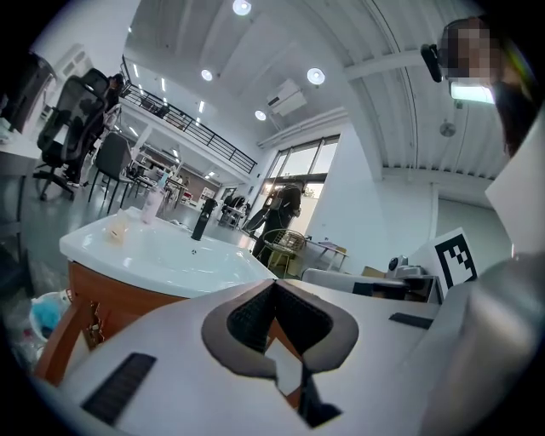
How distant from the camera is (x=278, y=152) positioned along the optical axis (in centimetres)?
588.0

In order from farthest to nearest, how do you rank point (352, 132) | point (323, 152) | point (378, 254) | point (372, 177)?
point (323, 152) > point (352, 132) > point (372, 177) > point (378, 254)

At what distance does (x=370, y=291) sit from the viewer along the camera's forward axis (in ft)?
0.262

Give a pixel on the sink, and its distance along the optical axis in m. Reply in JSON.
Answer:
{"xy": [162, 250], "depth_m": 0.347}

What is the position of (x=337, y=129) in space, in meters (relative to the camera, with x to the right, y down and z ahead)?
(2.070, -2.791, 3.436)

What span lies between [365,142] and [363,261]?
6.105 ft

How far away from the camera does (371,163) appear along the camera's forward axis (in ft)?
5.821

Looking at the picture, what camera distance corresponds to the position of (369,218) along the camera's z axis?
1.977 m

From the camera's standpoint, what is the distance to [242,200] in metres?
5.402

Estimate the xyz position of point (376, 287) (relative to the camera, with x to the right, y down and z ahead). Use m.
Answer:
(0.083, 0.058, 0.079)

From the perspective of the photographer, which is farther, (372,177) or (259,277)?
(372,177)

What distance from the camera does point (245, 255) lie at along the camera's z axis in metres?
0.585

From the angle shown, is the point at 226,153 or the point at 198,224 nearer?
the point at 198,224

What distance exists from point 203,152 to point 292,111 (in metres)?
4.037

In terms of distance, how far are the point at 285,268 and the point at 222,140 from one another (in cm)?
609.2

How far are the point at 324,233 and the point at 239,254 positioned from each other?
90.40 inches

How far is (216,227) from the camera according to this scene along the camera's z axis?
3.557 m

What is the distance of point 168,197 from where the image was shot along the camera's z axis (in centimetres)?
357.6
